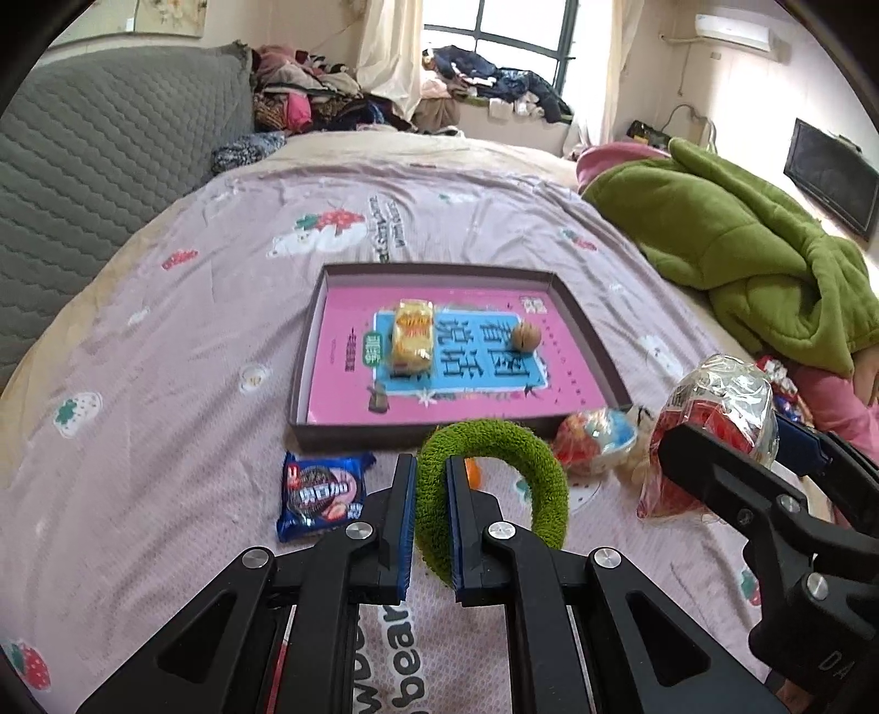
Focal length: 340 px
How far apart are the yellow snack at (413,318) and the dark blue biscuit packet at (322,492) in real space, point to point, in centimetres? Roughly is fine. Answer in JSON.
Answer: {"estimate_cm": 19}
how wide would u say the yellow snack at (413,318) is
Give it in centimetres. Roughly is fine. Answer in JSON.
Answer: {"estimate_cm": 4}
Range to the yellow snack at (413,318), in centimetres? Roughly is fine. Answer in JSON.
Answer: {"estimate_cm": 33}
